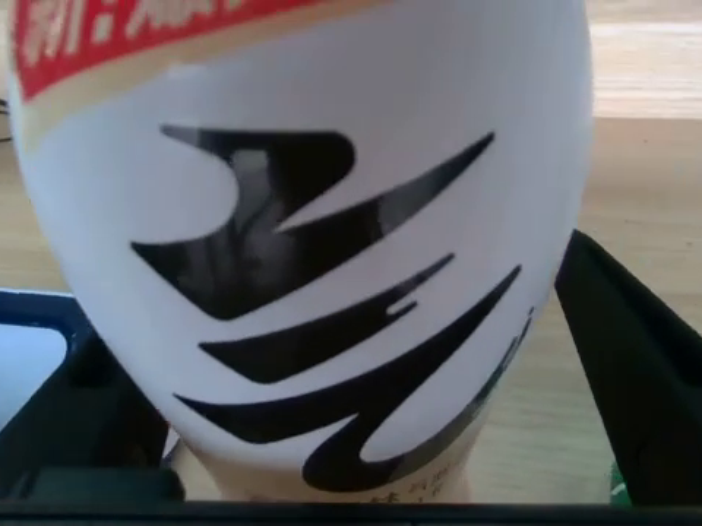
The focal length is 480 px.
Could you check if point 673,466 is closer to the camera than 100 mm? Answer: Yes.
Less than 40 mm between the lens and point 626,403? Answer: No.
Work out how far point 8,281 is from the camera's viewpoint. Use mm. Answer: 245 mm.
